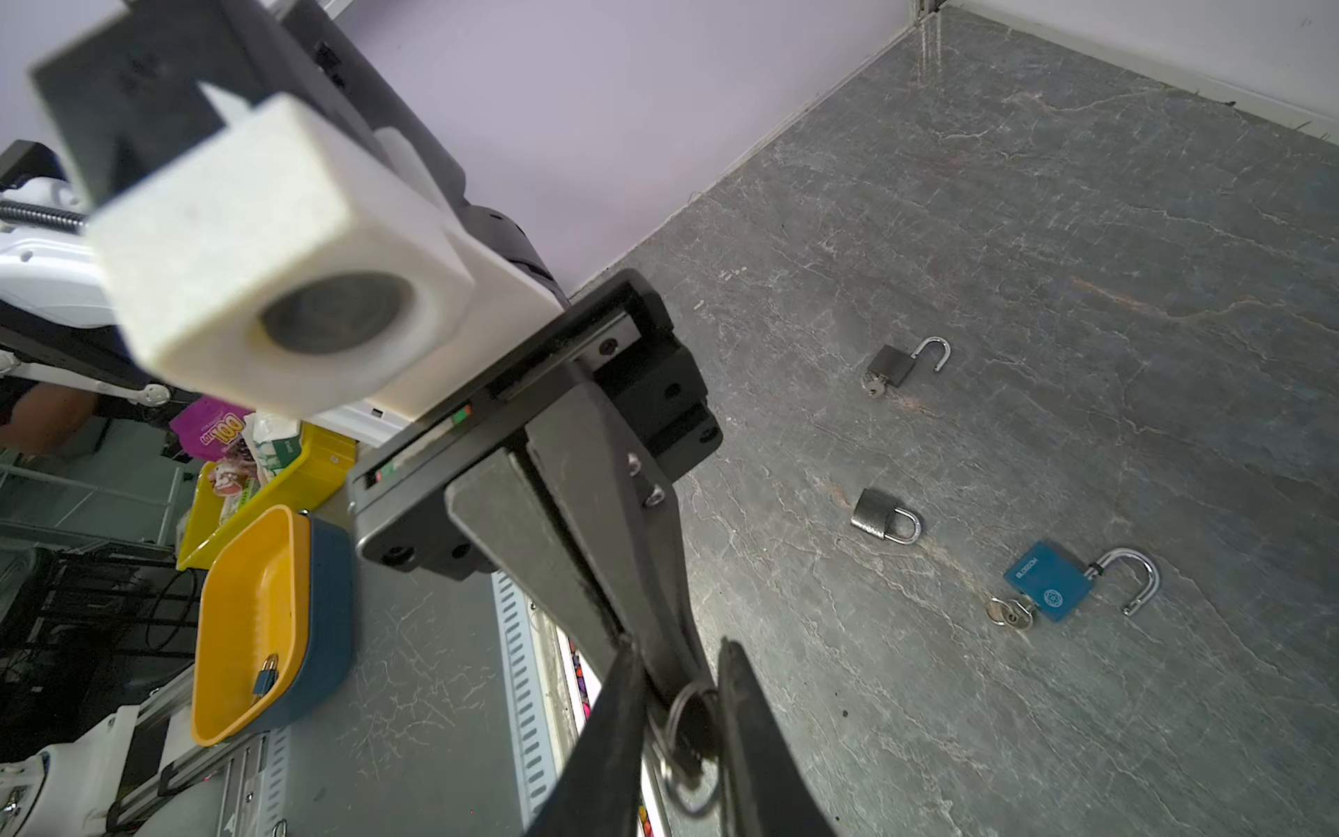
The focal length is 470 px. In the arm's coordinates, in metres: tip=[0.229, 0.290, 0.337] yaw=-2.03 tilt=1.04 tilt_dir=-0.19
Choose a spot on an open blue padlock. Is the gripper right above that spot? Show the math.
Open blue padlock: at (1052, 586)
Spot straight below the gripper: (681, 671)
Gap right in the image ≈ 0.137 m
Gap up in the image ≈ 0.050 m
Image right, in the arm's axes = (cos(yaw), sin(yaw)) = (cos(-2.03), sin(-2.03)) = (-0.443, -0.896)
Image up, in the arm's axes = (-sin(yaw), cos(yaw)) = (0.896, -0.443)
Move = gap right · image right + gap up · image up = 0.137 · (-0.443, -0.896) + 0.050 · (0.896, -0.443) = (-0.016, -0.145) m
New position = tip + move = (0.229, 0.290) + (-0.016, -0.145) = (0.213, 0.145) m
Length of the move = √((-0.016)² + (-0.145)²) = 0.146 m
Lined up (within 0.02 m)? 0.146 ≥ 0.02, so no
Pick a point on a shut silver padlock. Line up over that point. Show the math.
Shut silver padlock: at (885, 515)
Spot straight below the gripper: (681, 671)
Gap right in the image ≈ 0.043 m
Gap up in the image ≈ 0.109 m
Image right, in the arm's axes = (cos(yaw), sin(yaw)) = (cos(-2.03), sin(-2.03)) = (-0.443, -0.896)
Image up, in the arm's axes = (-sin(yaw), cos(yaw)) = (0.896, -0.443)
Move = gap right · image right + gap up · image up = 0.043 · (-0.443, -0.896) + 0.109 · (0.896, -0.443) = (0.079, -0.087) m
New position = tip + move = (0.229, 0.290) + (0.079, -0.087) = (0.308, 0.203) m
Length of the move = √(0.079² + (-0.087)²) = 0.118 m
Lined up before the move (within 0.02 m)? 0.118 ≥ 0.02, so no
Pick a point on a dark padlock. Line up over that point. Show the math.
Dark padlock: at (902, 363)
Spot straight below the gripper: (681, 671)
Gap right in the image ≈ 0.085 m
Gap up in the image ≈ 0.239 m
Image right, in the arm's axes = (cos(yaw), sin(yaw)) = (cos(-2.03), sin(-2.03)) = (-0.443, -0.896)
Image up, in the arm's axes = (-sin(yaw), cos(yaw)) = (0.896, -0.443)
Move = gap right · image right + gap up · image up = 0.085 · (-0.443, -0.896) + 0.239 · (0.896, -0.443) = (0.176, -0.182) m
New position = tip + move = (0.229, 0.290) + (0.176, -0.182) = (0.405, 0.108) m
Length of the move = √(0.176² + (-0.182)²) = 0.253 m
Lined up before the move (within 0.02 m)? 0.253 ≥ 0.02, so no
